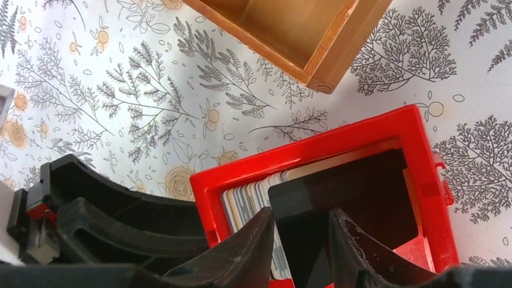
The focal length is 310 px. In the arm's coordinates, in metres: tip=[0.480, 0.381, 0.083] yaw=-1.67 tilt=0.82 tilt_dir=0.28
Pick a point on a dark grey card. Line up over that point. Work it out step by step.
Dark grey card: at (361, 193)
Spot straight below the gripper: (301, 212)
Gap right in the image ≈ 0.028 m
Gap up in the image ≈ 0.010 m
Image right, in the arm's axes = (cos(yaw), sin(yaw)) = (cos(-1.67), sin(-1.67)) = (-0.099, -0.995)
Image up, in the arm's axes = (-sin(yaw), cos(yaw)) = (0.995, -0.099)
Move = gap right × image right + gap up × image up = 0.028 × (-0.099, -0.995) + 0.010 × (0.995, -0.099) = (0.007, -0.029) m
Target = tip + move = (0.480, 0.381) + (0.007, -0.029) = (0.487, 0.352) m
Length of the move = √(0.007² + (-0.029)²) = 0.030 m
Already lined up (within 0.02 m)? 0.030 ≥ 0.02, so no
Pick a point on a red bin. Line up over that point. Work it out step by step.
Red bin: at (426, 207)
Spot straight below the gripper: (301, 212)
Gap right in the image ≈ 0.056 m
Gap up in the image ≈ 0.006 m
Image right, in the arm's axes = (cos(yaw), sin(yaw)) = (cos(-1.67), sin(-1.67)) = (-0.099, -0.995)
Image up, in the arm's axes = (-sin(yaw), cos(yaw)) = (0.995, -0.099)
Move = gap right × image right + gap up × image up = 0.056 × (-0.099, -0.995) + 0.006 × (0.995, -0.099) = (0.000, -0.056) m
Target = tip + move = (0.480, 0.381) + (0.000, -0.056) = (0.480, 0.325) m
Length of the move = √(0.000² + (-0.056)²) = 0.056 m
Already lined up (within 0.02 m)? 0.056 ≥ 0.02, so no
